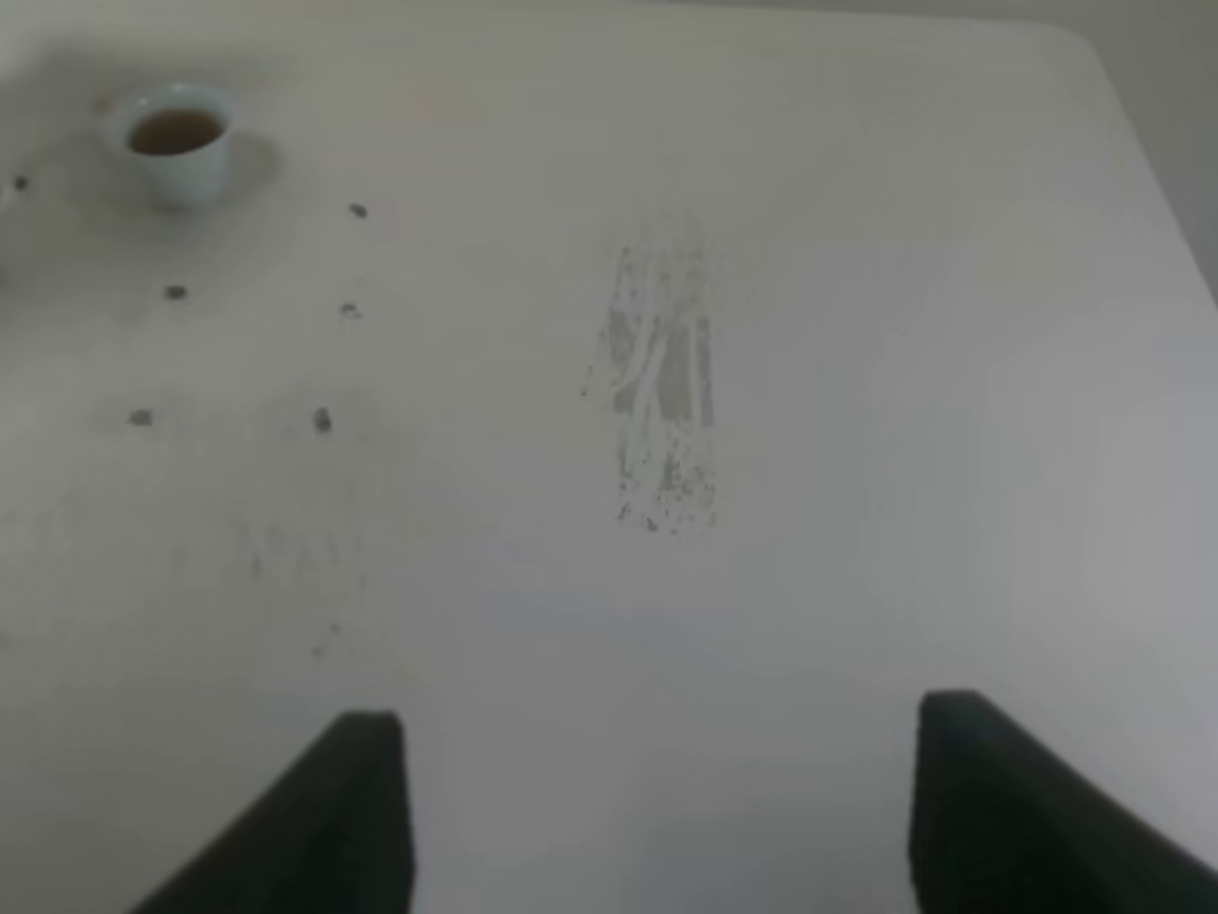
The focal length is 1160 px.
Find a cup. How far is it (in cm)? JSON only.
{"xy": [172, 132], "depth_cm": 54.7}
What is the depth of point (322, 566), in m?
0.424
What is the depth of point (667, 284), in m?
0.542
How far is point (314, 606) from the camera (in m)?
0.413
